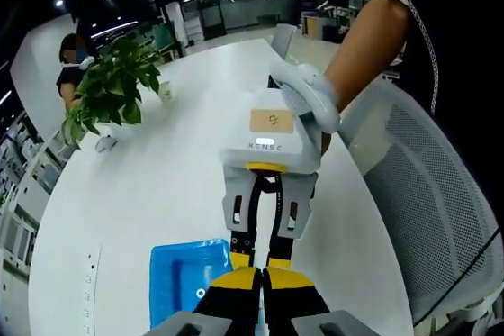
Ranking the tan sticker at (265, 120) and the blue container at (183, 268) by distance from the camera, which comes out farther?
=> The blue container
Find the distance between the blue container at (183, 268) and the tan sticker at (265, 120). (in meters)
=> 0.264 meters
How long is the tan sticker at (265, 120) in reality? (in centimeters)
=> 2.5 centimeters
